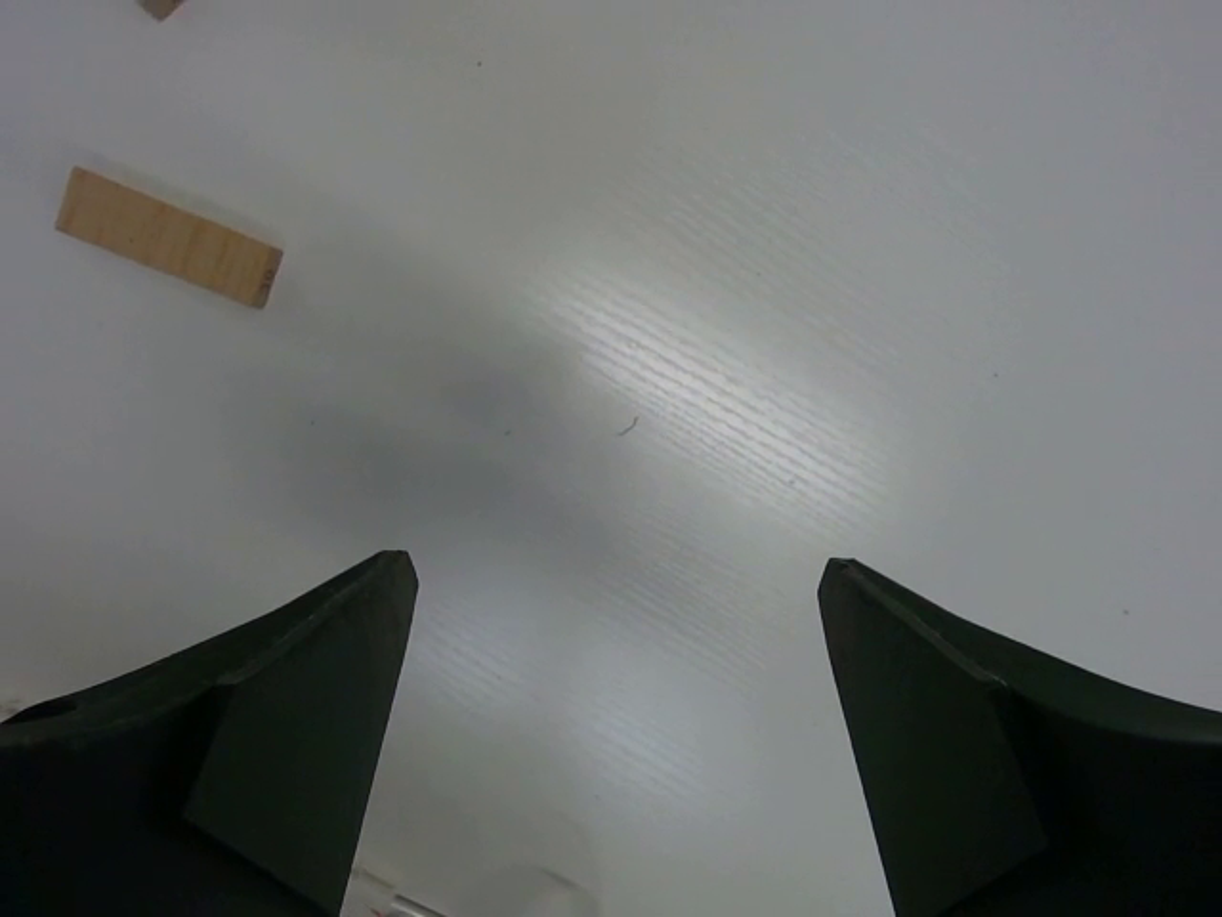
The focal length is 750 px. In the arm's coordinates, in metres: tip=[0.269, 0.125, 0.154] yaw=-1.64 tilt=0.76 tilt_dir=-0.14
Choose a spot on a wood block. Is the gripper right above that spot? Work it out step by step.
Wood block: pixel (104, 214)
Spot straight below the gripper: (586, 477)
Gap right in the image ≈ -0.179 m
Gap up in the image ≈ 0.104 m
Image right, in the arm's axes = (cos(yaw), sin(yaw)) = (cos(-1.64), sin(-1.64)) = (-0.069, -0.998)
Image up, in the arm's axes = (-sin(yaw), cos(yaw)) = (0.998, -0.069)
Move = gap right × image right + gap up × image up = -0.179 × (-0.069, -0.998) + 0.104 × (0.998, -0.069) = (0.116, 0.171) m
New position = tip + move = (0.269, 0.125) + (0.116, 0.171) = (0.385, 0.296) m
Length of the move = √(0.116² + 0.171²) = 0.207 m
Lined up (within 0.02 m)? 0.207 ≥ 0.02, so no
